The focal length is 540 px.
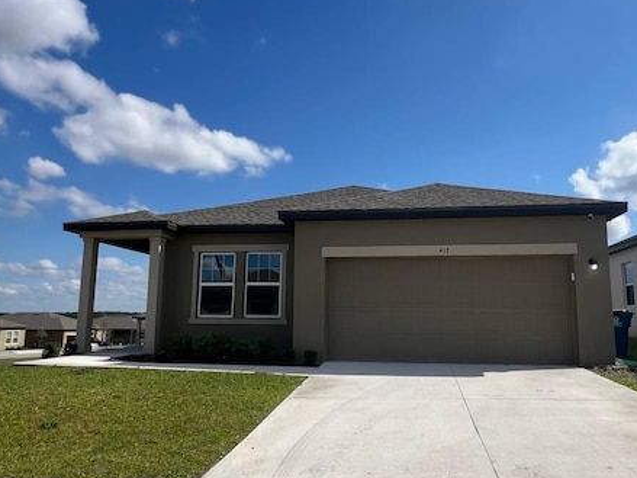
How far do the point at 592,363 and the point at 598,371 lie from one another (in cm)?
60

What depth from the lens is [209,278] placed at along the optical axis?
48.1ft

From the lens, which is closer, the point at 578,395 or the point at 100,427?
the point at 100,427

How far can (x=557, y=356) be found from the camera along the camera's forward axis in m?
11.7

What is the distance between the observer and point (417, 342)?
12.3 meters

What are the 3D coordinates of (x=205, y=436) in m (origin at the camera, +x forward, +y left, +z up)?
(6.32, 1.31, -2.30)

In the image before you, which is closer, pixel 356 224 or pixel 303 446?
pixel 303 446

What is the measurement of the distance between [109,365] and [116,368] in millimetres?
776

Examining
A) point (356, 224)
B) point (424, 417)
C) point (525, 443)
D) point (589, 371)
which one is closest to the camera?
point (525, 443)

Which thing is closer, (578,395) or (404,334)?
(578,395)

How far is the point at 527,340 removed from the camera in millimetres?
11805

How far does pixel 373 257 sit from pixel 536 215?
3.79 meters

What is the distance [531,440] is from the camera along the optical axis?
19.8ft

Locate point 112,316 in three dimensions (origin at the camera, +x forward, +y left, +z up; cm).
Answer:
(7987, 3008, -1129)

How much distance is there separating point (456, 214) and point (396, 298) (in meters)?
2.38

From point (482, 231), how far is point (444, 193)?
5.67 ft

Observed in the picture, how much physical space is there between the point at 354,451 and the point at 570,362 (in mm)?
7706

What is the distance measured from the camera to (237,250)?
14.6m

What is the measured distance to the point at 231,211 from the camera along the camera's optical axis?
16.0 metres

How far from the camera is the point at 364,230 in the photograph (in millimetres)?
12597

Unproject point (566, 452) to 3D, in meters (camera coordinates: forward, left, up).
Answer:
(5.59, -2.64, -2.27)

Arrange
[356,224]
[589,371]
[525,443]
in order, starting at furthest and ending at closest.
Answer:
[356,224]
[589,371]
[525,443]

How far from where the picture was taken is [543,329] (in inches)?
463
